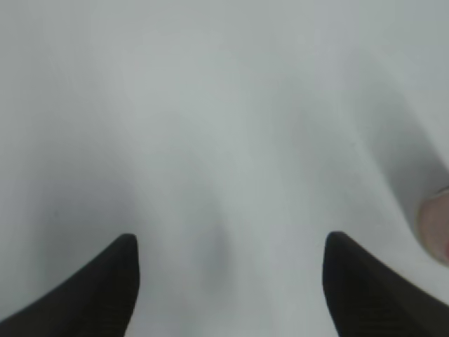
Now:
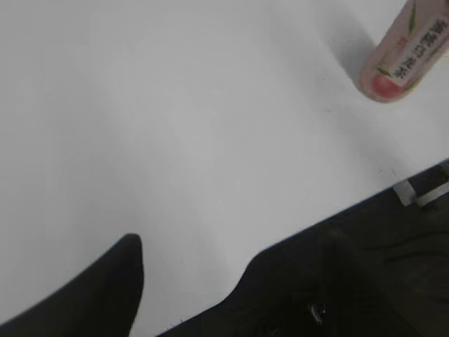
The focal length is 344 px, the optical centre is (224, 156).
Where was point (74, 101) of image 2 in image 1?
out of view
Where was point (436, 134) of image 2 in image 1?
out of view
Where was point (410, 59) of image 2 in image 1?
out of view
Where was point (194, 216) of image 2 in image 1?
out of view
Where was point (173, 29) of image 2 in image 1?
[129, 79]
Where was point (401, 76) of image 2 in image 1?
out of view
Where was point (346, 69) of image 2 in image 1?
[397, 192]
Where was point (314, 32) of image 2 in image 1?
[352, 119]
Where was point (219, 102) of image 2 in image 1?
[184, 232]
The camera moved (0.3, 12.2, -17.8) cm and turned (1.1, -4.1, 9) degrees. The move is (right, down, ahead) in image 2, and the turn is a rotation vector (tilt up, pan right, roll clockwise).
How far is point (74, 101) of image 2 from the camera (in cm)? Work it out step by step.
In image 1: out of view, so can't triangulate
Depth ≈ 39.8 cm
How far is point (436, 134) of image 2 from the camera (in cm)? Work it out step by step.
In image 1: out of view, so can't triangulate
Depth ≈ 40.9 cm
